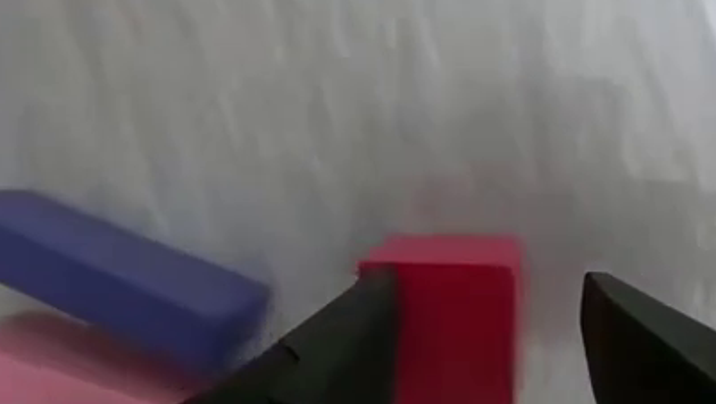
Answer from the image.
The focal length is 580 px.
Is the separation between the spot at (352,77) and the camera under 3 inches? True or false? False.
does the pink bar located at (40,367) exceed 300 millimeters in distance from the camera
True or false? False.
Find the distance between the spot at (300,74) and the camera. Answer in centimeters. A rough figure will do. Along the camera's viewing axis, the spot at (300,74) is 14 centimeters out.
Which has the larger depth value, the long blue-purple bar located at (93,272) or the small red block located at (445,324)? As for the long blue-purple bar located at (93,272) and the small red block located at (445,324), the farther away is the long blue-purple bar.
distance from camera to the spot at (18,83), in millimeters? The range from the camera to the spot at (18,83) is 170 millimeters.
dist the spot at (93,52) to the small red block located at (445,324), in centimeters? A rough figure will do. The spot at (93,52) and the small red block located at (445,324) are 12 centimeters apart.
